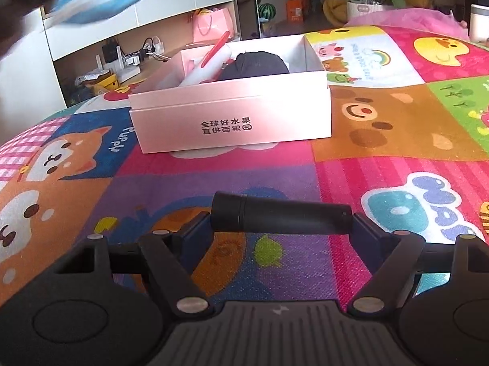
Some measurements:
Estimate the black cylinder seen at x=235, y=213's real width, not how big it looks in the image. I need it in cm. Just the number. 1.5
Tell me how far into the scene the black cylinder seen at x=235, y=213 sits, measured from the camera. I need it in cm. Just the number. 12.1
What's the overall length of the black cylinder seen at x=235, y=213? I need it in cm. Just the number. 6.0
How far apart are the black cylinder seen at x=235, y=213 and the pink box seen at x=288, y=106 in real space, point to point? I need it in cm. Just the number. 16.7
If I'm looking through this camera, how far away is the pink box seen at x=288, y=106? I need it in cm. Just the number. 27.4
